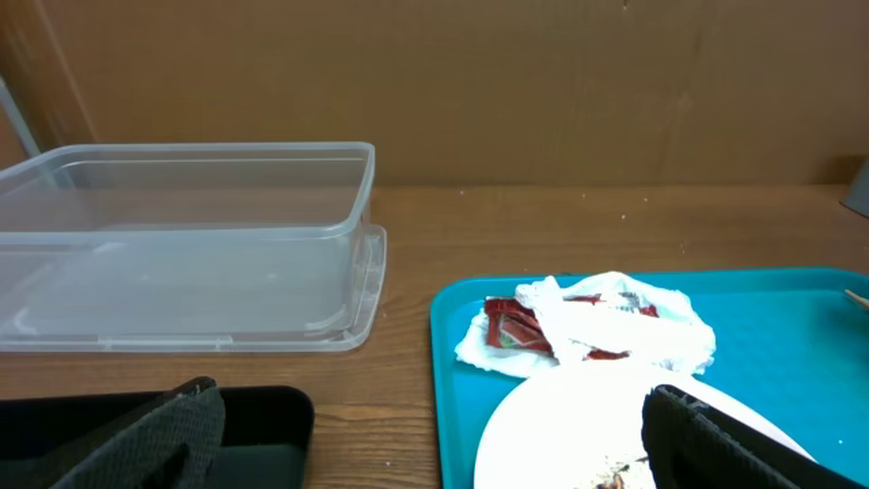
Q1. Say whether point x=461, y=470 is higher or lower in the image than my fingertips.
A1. lower

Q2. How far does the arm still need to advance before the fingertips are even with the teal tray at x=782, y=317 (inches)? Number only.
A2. 9.3

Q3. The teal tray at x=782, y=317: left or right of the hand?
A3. right

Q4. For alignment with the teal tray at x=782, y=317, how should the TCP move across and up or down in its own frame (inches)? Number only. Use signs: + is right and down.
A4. (11.6, 5.7)

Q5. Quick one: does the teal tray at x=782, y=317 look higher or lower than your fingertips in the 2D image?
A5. higher

